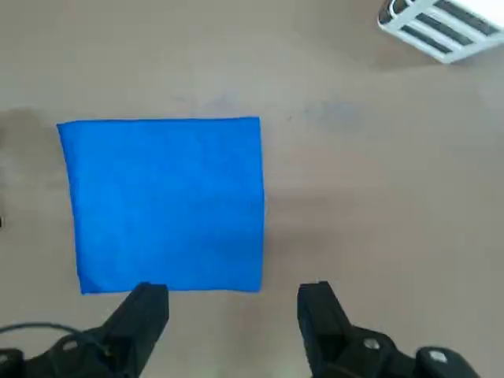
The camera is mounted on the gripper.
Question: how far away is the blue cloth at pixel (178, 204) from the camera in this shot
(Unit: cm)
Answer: 60

